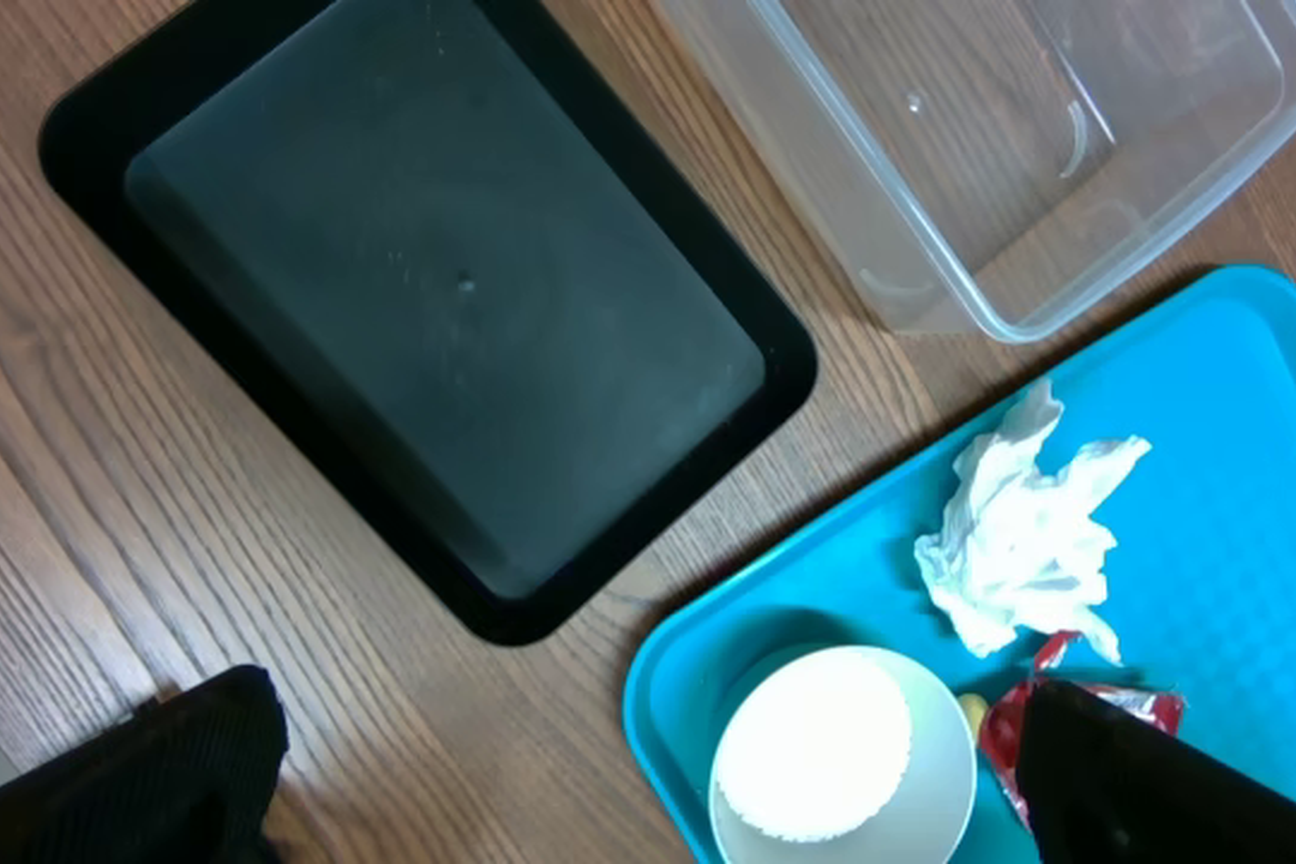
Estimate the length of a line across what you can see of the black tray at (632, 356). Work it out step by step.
Physical size ~ 20.5 cm
Edge pixels: (265, 409), (606, 88)
Size in pixels = sqrt((606 - 265)**2 + (409 - 88)**2) = 468 px
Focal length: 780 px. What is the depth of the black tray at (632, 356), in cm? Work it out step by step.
Distance from the camera = focal length * physical size / size in pixels = 780 * 20.5 / 468 = 34.2 cm
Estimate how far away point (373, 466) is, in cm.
34.0
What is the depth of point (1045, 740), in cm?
9.1
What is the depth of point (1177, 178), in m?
0.322
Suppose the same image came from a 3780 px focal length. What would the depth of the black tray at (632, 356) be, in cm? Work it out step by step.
Distance from the camera = focal length * physical size / size in pixels = 3780 * 20.5 / 468 = 165.6 cm
